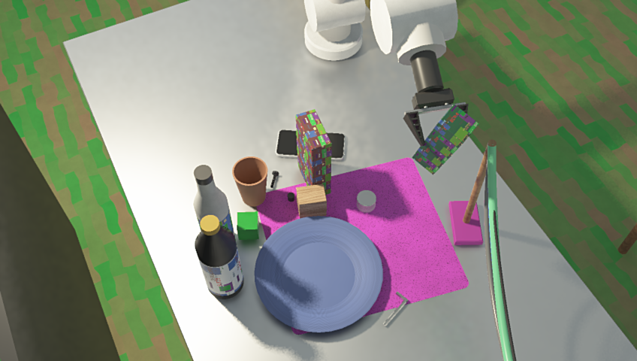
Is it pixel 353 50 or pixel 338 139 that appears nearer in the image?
pixel 338 139

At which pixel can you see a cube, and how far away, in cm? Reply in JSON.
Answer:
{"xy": [248, 226], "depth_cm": 129.6}

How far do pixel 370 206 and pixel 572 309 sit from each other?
0.410m

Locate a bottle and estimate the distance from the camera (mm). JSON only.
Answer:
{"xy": [218, 259], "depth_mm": 1131}

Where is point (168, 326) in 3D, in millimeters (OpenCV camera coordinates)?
(-435, 424, 2011)

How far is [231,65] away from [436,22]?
621 millimetres

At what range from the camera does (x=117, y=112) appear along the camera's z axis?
1.501m

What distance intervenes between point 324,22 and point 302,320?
649 mm

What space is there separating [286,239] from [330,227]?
0.288ft

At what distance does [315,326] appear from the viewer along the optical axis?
120.8cm

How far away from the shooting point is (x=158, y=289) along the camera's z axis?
2078mm

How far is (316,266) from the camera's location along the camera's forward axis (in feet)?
4.219

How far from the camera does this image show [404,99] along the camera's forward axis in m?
1.517

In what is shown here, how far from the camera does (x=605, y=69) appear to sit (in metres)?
2.565

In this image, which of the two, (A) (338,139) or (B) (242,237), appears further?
(A) (338,139)

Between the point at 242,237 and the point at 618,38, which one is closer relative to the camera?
the point at 242,237

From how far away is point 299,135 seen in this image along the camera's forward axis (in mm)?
1307

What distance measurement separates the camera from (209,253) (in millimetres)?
1125

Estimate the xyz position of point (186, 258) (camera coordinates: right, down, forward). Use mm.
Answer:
(-248, 146, 1302)
